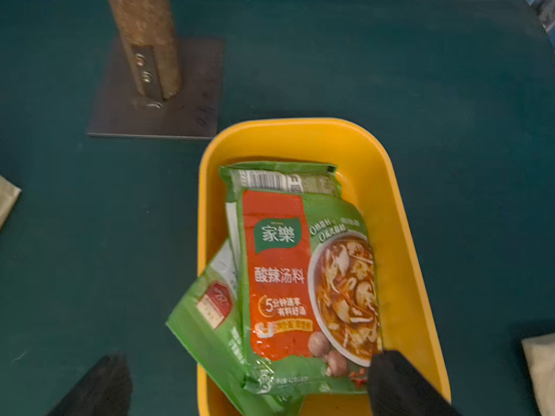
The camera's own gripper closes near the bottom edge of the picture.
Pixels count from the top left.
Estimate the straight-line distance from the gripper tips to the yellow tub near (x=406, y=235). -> 21.9cm.
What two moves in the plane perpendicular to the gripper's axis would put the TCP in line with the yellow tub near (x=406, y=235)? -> 12.6cm to the right, 7.1cm down.
